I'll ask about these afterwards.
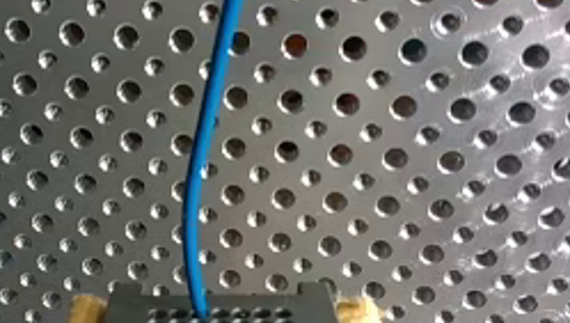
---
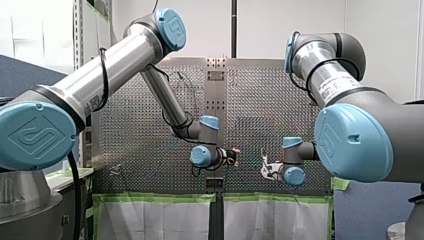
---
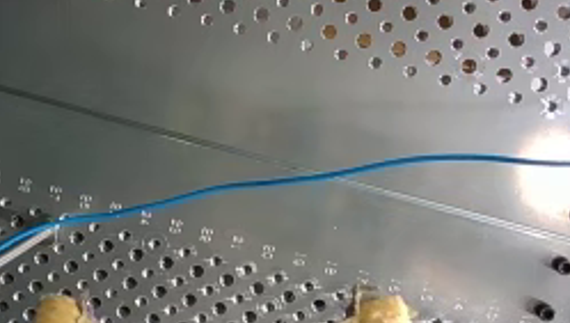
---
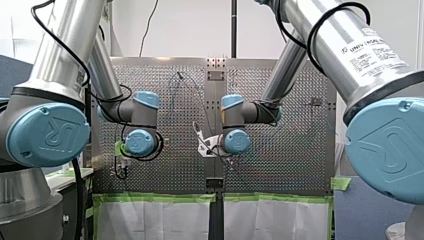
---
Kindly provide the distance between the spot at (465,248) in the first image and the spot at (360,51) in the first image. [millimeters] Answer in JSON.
{"result_mm": 89}
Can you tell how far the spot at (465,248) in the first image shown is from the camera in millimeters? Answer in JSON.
{"result_mm": 277}
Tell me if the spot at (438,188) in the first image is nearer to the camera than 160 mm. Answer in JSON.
{"result": false}
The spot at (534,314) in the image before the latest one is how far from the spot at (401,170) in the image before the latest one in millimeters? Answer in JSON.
{"result_mm": 119}
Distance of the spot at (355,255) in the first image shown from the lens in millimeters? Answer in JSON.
{"result_mm": 281}
